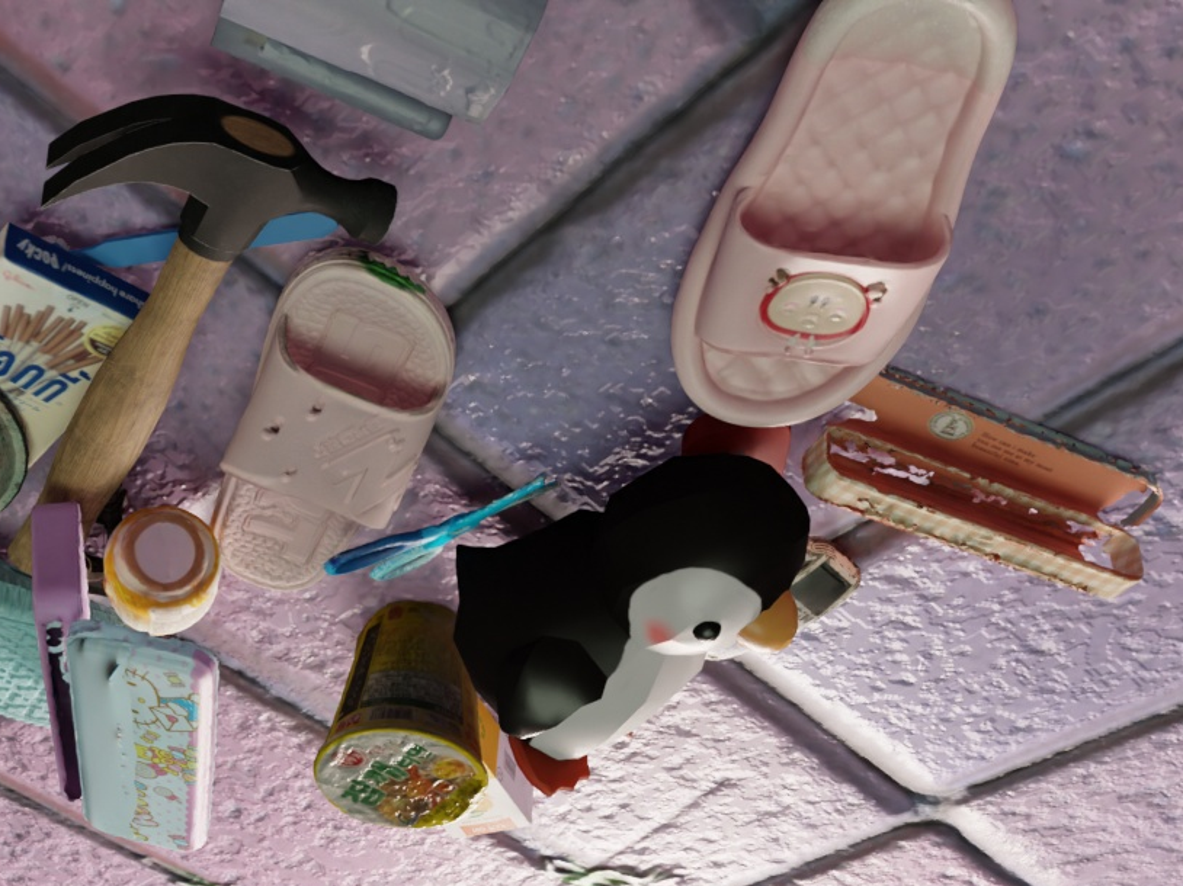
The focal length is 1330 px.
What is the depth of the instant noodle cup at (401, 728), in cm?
78.1
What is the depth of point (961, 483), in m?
0.625
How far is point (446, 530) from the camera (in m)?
0.697
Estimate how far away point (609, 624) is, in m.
0.599
